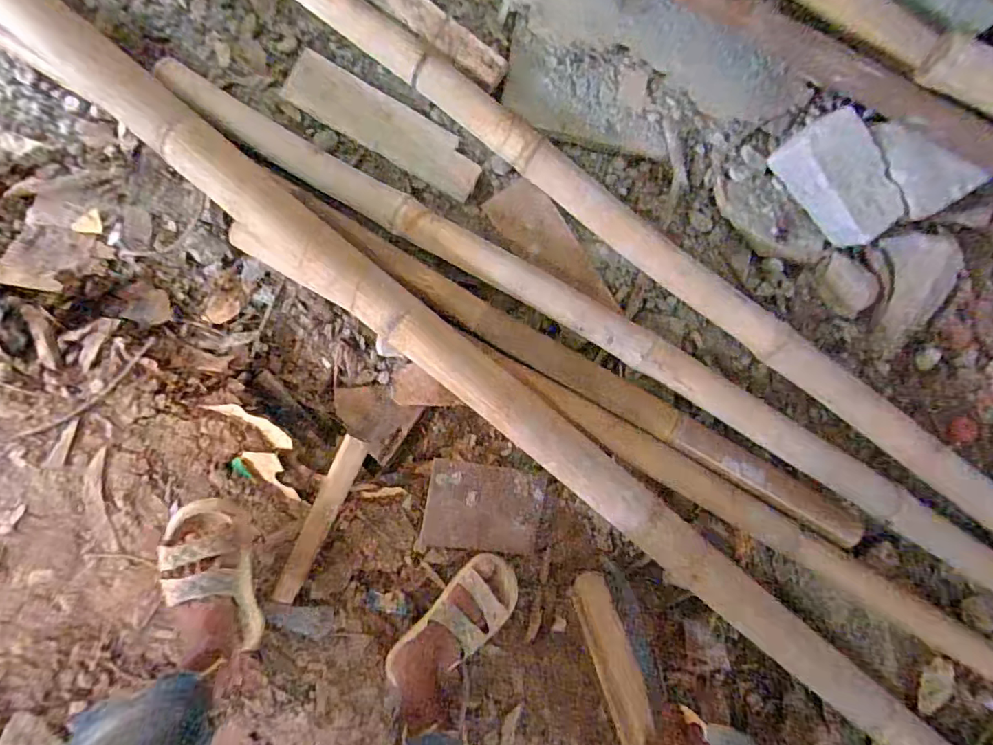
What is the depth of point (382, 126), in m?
0.88
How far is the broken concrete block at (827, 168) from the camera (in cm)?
85.0
